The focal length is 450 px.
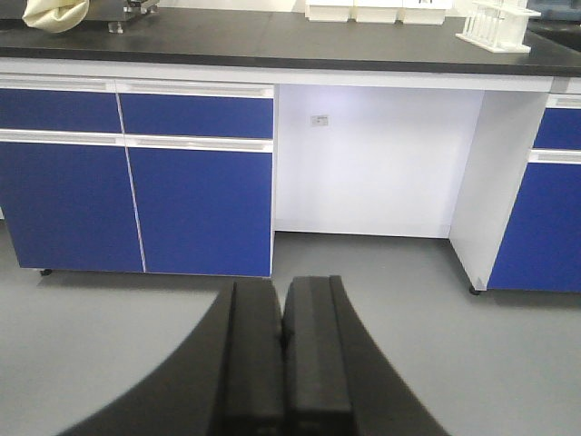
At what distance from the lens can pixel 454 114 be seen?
4.788ft

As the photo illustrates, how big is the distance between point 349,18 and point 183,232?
0.910 m

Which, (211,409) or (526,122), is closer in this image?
(211,409)

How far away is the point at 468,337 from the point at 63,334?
3.649 ft

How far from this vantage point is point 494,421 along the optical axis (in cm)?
103.7

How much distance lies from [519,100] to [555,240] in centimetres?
40.3

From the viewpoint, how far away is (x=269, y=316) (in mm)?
100

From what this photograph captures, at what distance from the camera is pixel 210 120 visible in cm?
113.8

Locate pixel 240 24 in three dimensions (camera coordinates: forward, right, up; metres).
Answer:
(1.390, -0.130, 0.534)

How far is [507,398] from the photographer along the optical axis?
1.090 metres

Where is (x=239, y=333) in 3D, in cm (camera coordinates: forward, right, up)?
(9.3, -0.9, -2.8)

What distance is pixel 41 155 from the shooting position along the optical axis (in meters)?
1.202

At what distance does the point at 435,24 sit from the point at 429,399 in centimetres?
113.8

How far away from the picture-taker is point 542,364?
1.182 m

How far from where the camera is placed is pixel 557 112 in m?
1.095

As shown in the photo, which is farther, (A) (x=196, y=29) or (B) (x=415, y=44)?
(A) (x=196, y=29)

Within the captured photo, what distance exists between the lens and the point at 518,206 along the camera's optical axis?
47.96 inches

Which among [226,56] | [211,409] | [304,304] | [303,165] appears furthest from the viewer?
[303,165]

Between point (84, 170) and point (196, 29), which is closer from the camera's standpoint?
point (84, 170)

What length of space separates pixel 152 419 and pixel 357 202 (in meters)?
1.590

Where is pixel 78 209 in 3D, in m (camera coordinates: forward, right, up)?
(1.279, -0.578, -0.032)

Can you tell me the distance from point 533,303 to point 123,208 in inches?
49.27

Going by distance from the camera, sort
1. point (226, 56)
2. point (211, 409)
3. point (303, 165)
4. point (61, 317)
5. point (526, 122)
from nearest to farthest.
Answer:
point (211, 409) → point (226, 56) → point (526, 122) → point (61, 317) → point (303, 165)
